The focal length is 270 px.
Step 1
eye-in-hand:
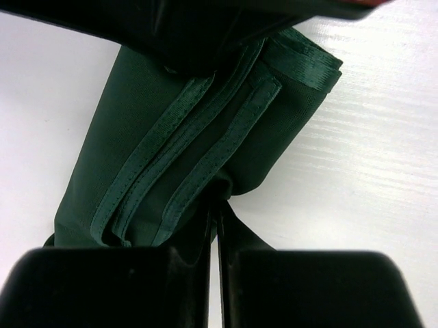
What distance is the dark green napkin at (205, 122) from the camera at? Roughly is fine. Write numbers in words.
one hundred nine millimetres
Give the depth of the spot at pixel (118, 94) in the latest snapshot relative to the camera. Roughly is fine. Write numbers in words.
one hundred twelve millimetres
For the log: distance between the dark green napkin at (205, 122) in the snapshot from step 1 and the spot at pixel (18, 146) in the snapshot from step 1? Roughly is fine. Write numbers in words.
one hundred thirty-one millimetres
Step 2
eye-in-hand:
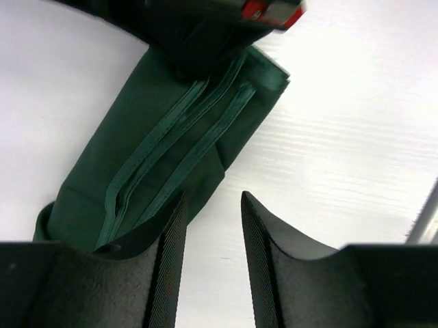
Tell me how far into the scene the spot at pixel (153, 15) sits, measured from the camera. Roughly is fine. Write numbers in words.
one hundred seven millimetres
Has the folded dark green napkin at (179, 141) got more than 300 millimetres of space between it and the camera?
no
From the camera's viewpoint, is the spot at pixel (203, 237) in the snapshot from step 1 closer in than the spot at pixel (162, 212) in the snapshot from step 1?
yes
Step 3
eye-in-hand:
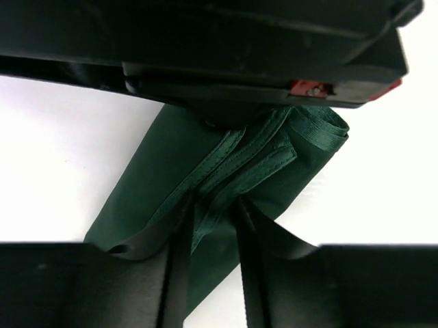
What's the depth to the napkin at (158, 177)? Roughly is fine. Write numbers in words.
one hundred forty-six millimetres
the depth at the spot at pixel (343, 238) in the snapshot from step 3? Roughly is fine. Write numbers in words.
one hundred sixty-five millimetres
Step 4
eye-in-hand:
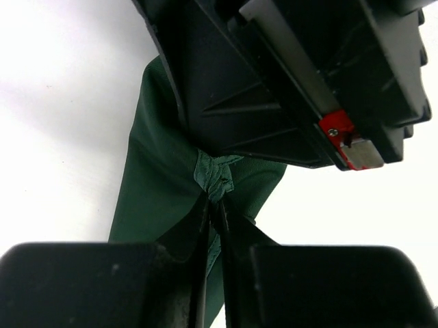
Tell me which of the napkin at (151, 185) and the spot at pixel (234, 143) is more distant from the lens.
the napkin at (151, 185)
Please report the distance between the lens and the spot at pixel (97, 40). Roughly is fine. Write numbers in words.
one hundred thirty-two millimetres
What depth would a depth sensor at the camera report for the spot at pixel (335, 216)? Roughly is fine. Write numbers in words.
one hundred sixty-seven millimetres
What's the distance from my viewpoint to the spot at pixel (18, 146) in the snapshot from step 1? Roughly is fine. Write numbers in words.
one hundred sixty-four millimetres
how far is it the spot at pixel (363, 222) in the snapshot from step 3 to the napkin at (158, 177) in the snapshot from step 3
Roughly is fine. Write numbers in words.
one hundred twenty-two millimetres
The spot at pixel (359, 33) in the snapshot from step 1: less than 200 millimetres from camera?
yes
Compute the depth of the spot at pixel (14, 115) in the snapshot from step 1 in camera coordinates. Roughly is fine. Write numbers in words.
one hundred fifty-five millimetres
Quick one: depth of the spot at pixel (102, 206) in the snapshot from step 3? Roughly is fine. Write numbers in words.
one hundred ninety millimetres
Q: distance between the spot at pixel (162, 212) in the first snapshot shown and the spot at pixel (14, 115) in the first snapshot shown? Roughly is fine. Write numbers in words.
one hundred eleven millimetres
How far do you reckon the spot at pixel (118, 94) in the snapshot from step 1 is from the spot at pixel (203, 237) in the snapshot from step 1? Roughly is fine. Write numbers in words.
sixty-nine millimetres
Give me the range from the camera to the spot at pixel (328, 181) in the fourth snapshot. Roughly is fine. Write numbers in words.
one hundred fifty-eight millimetres
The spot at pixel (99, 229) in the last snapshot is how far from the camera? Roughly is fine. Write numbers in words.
one hundred eighty-one millimetres
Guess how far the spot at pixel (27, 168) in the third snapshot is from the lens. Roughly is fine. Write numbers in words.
one hundred eighty-nine millimetres
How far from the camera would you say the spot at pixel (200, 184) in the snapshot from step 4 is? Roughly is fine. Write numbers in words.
one hundred thirty-nine millimetres
